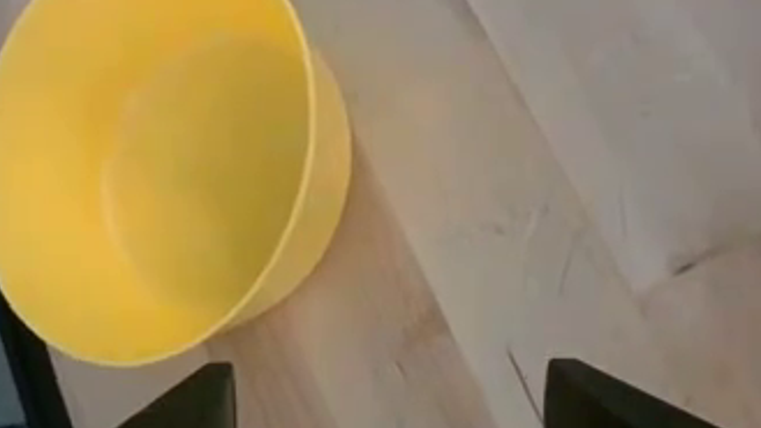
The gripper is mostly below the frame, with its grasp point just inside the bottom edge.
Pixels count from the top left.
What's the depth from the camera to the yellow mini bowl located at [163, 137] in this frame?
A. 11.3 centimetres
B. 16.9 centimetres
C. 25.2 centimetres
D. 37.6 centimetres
C. 25.2 centimetres
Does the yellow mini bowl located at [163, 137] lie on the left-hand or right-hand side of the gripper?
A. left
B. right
A. left
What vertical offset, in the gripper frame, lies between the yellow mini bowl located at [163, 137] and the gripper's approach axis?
Up 1.2 centimetres.
